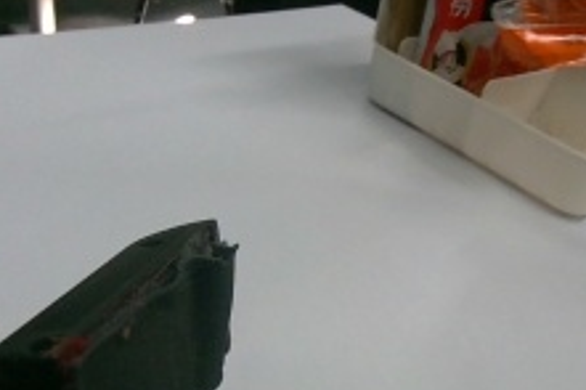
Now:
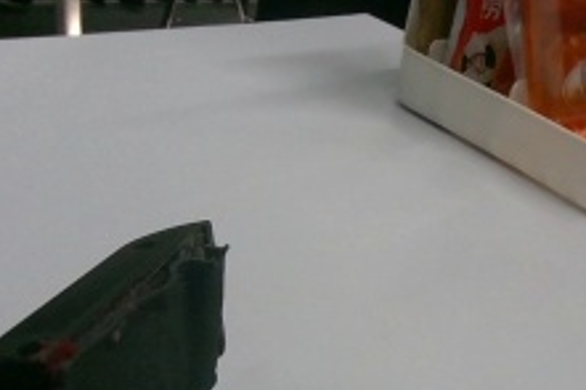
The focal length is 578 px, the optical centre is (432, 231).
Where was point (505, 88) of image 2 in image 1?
[477, 87]
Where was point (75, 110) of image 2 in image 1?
[38, 114]
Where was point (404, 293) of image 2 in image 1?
[369, 299]
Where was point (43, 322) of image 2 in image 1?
on the gripper
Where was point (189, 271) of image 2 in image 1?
on the gripper
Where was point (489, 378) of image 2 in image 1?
[450, 384]
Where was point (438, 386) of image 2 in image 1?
out of view
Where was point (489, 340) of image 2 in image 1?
[452, 346]
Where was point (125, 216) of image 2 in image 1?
[88, 226]
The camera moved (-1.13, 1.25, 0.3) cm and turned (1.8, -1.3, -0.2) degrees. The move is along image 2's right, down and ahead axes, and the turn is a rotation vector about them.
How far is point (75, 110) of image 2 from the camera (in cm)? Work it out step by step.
In image 1: (38, 114)
Lens distortion: small
With the camera's turn undone = (38, 114) rotated by (-1.8, 1.3, 0.2) degrees = (59, 133)
Disparity in y = 133 - 110 = 23 px
Pixels from centre = 133 - 231 = -98 px
Depth = (focal length × move down - pixels from centre × move ahead) / disparity = (578 × 1.25 - (-98) × 0.3) / 23 = (722.5 - (-29.4)) / 23 = 751.9 / 23 = 32.7 cm
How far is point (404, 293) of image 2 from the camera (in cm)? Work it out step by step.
In image 1: (369, 299)
Lens distortion: small
With the camera's turn undone = (369, 299) rotated by (-1.8, 1.3, 0.2) degrees = (382, 317)
Disparity in y = 317 - 293 = 24 px
Pixels from centre = 317 - 231 = 86 px
Depth = (focal length × move down - pixels from centre × move ahead) / disparity = (578 × 1.25 - 86 × 0.3) / 24 = (722.5 - 25.8) / 24 = 696.7 / 24 = 29.0 cm
